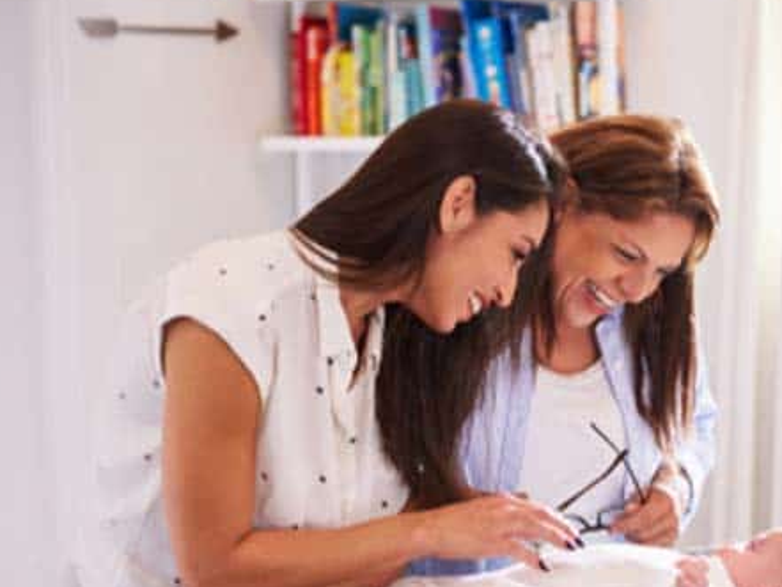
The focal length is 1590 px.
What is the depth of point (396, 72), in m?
3.23
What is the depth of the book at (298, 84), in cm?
333.0
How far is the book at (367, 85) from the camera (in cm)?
325.4
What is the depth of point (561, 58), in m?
3.13
